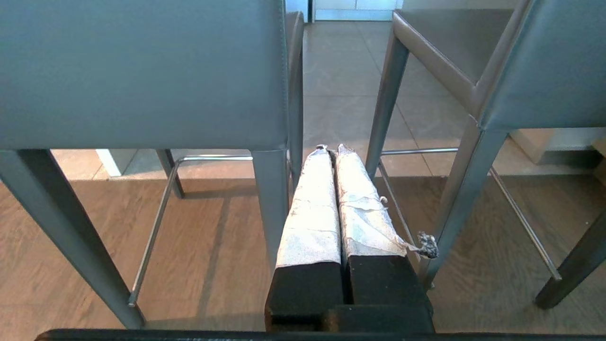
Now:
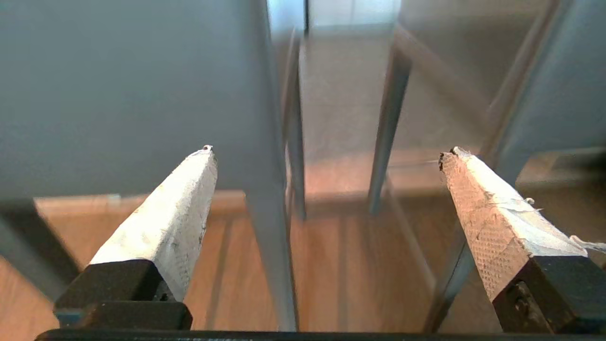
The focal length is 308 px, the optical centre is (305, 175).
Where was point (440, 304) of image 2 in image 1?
[424, 277]
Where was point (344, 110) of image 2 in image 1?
[343, 100]
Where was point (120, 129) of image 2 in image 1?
[143, 80]
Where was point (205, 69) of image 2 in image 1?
[224, 26]
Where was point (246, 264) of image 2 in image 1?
[242, 239]
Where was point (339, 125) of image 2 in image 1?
[337, 114]
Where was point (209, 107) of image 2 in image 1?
[225, 62]
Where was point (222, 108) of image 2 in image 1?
[236, 64]
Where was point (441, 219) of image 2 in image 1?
[431, 206]
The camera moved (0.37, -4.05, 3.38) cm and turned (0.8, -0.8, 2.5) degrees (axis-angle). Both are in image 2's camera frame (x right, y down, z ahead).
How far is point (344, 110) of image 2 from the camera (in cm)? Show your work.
Match in image 1: (343, 100)
Lens distortion: small
Without the rotation = (343, 100) rotated by (-0.8, 0.8, -2.5) degrees = (344, 103)
Shift in y = 103 − 110 = -7 px, too small to triangulate
Depth by eye ≈ 144.9 cm
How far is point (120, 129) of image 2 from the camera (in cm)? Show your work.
Match in image 1: (143, 80)
Lens distortion: small
Without the rotation = (143, 80) rotated by (-0.8, 0.8, -2.5) degrees = (145, 92)
Shift in y = 92 − 129 = -37 px
Pixels from centre = 92 − 175 = -83 px
Depth = (focal length × move down − pixels from centre × move ahead) ÷ shift = (308 × (-4.05) − (-83) × 3.38) ÷ (-37) = (-1247.4 − (-280.54)) ÷ (-37) = -966.86 ÷ (-37) = 26.1 cm
